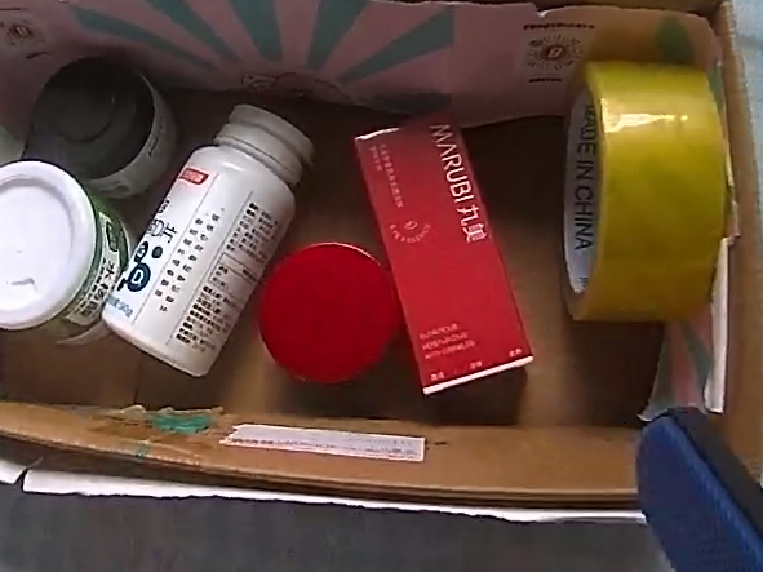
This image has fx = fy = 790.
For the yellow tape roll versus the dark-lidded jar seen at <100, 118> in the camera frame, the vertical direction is down.
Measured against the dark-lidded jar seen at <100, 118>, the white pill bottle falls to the right in the image.
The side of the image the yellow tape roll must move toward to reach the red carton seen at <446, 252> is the left.
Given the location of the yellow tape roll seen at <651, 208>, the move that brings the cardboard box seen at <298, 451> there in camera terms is 11.1 centimeters right, 7.6 centimeters up and 0.7 centimeters back.
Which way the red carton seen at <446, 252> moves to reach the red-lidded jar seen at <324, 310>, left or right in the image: left.
